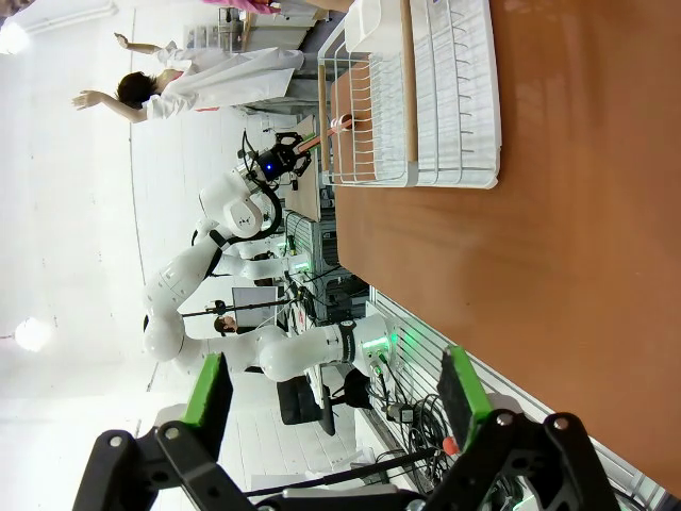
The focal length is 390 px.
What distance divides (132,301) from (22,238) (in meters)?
1.34

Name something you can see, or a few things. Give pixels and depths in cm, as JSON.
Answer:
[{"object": "rack", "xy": [415, 96], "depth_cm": 55.0}]

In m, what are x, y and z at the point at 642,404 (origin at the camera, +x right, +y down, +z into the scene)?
(0.315, 0.148, 0.296)

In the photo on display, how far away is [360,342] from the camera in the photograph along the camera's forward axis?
1.08 metres

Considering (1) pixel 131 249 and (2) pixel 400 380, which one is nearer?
(2) pixel 400 380

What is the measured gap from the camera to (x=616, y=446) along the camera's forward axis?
0.32m

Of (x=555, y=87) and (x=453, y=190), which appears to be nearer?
(x=555, y=87)

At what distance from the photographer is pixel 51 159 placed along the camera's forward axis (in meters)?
2.77

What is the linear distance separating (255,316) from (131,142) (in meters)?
1.94

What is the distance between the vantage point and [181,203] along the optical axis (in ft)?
10.59

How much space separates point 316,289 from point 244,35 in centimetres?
240.0

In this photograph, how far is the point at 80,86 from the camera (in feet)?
8.97

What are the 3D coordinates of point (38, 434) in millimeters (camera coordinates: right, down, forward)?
(-2615, 1485, 2343)

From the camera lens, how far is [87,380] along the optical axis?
3.08 metres

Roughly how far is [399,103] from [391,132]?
0.253 feet

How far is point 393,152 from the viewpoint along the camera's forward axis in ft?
2.65

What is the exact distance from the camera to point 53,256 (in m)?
2.93

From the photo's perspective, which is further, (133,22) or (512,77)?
(133,22)
